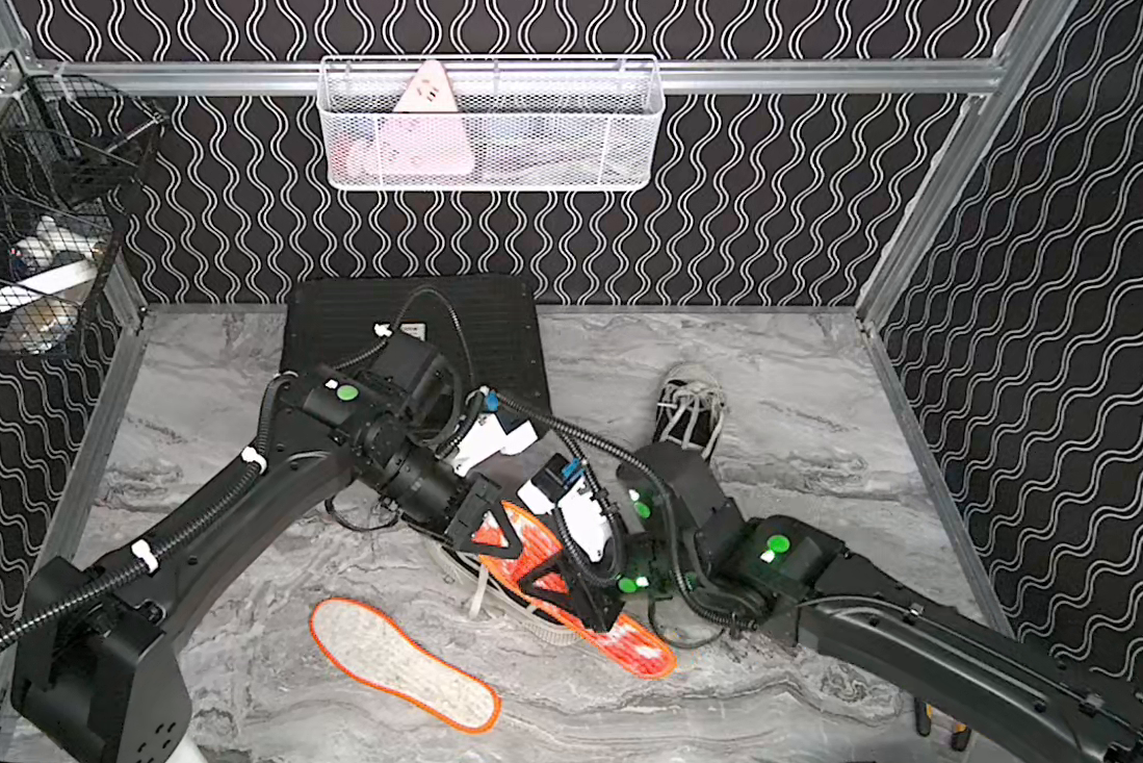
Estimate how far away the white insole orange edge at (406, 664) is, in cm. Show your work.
Physical size ≈ 24.3 cm
Opposite edges: (312, 611), (499, 716)
Apparent size = √((499 - 312)² + (716 - 611)²) = 214 px
Focal length ≈ 780 px
Distance from the camera = focal length · physical size / apparent size = 780 · 24.3 / 214 = 88.6 cm
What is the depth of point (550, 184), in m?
0.940
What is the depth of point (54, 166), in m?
0.964
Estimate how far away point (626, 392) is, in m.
1.162
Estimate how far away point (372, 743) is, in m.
0.831
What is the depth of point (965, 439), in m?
1.034
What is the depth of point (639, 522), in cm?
60.4
